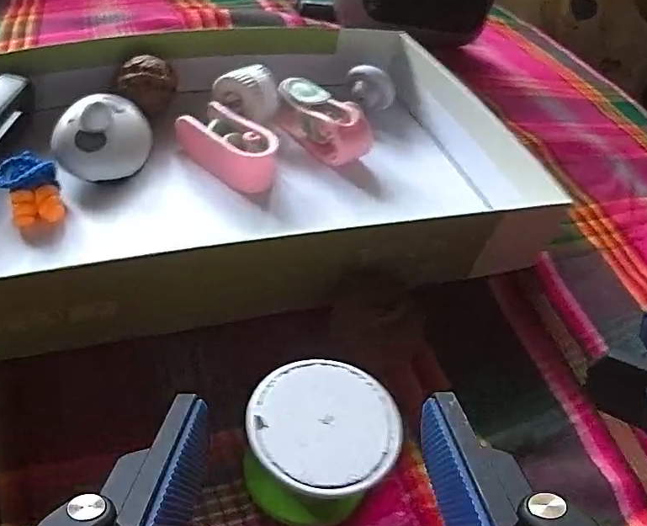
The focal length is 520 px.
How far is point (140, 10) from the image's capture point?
32.3 cm

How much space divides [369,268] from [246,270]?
0.040 metres

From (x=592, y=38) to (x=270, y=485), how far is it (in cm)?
84.4

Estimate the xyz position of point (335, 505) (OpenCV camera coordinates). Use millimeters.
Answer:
(3, 61, 121)

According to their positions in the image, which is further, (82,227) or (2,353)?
(82,227)

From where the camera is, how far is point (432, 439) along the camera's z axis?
0.107 meters

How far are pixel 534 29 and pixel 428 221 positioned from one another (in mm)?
434

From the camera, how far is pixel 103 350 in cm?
14.4

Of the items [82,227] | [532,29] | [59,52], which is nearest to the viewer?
[82,227]

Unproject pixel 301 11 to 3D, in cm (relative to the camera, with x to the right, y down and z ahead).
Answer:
(-1.6, -18.6, 35.2)

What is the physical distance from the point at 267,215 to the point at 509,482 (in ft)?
0.446

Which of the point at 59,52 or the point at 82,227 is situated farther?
the point at 59,52

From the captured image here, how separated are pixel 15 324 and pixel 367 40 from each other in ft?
0.725

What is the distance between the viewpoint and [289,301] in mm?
158

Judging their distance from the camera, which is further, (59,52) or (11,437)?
(59,52)

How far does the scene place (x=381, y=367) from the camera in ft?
0.521

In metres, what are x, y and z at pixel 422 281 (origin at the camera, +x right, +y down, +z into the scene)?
(0.034, 0.006, 0.177)

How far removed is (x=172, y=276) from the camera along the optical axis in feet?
0.432

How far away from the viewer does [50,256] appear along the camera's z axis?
16.2cm

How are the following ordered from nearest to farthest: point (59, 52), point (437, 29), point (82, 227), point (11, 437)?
point (11, 437) < point (82, 227) < point (59, 52) < point (437, 29)

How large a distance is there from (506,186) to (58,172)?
0.613 ft

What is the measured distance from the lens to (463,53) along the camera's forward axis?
360mm

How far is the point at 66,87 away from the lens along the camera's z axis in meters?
0.215
